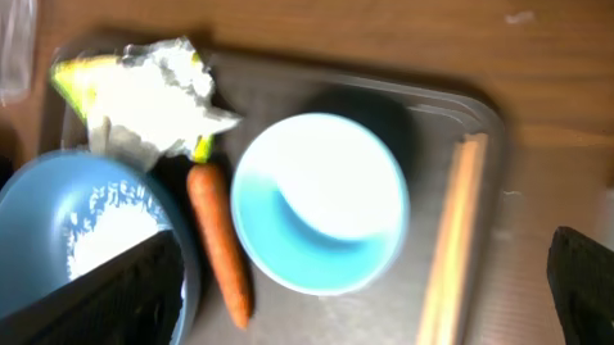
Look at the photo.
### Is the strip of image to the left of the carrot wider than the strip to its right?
no

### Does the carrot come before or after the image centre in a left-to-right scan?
before

